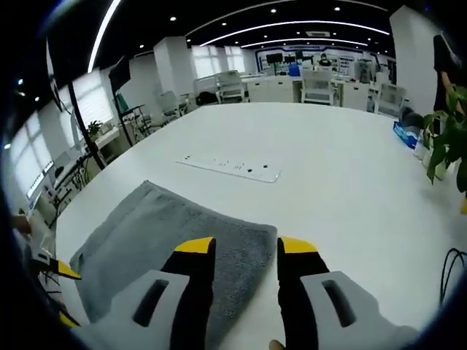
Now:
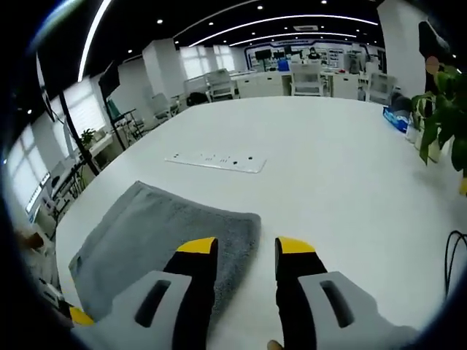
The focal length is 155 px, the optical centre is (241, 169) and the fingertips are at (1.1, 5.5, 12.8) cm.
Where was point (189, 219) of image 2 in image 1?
[203, 227]
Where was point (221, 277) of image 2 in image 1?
[236, 286]
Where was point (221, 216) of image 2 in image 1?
[237, 226]
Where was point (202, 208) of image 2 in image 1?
[217, 217]
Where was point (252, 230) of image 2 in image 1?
[268, 242]
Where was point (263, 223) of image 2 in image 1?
[278, 233]
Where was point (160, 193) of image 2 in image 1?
[172, 196]
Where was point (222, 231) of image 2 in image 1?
[238, 241]
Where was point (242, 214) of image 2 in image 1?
[259, 225]
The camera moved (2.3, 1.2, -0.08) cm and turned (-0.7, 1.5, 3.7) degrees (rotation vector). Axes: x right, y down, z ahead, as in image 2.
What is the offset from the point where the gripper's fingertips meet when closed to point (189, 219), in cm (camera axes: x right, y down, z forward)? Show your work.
Same point in image 1: (203, 227)
Lens distortion: too large to triangulate
Depth by eye ≈ 22.3 cm
Right of the camera ≈ -8.2 cm
Down from the camera ≈ 7.8 cm
Offset = (right, down, depth) − fingertips = (-8.2, 7.8, 22.3) − (1.1, 5.5, 12.8) = (-9.3, 2.3, 9.5) cm
If I closed now, would that point be between the fingertips? no
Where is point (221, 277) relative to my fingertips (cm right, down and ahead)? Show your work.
Same point in image 1: (236, 286)
Lens distortion: too large to triangulate
Depth by eye ≈ 14.9 cm
Right of the camera ≈ -2.4 cm
Down from the camera ≈ 12.7 cm
Offset = (right, down, depth) − fingertips = (-2.4, 12.7, 14.9) − (1.1, 5.5, 12.8) = (-3.5, 7.2, 2.1) cm
If I closed now, would that point be between the fingertips? no
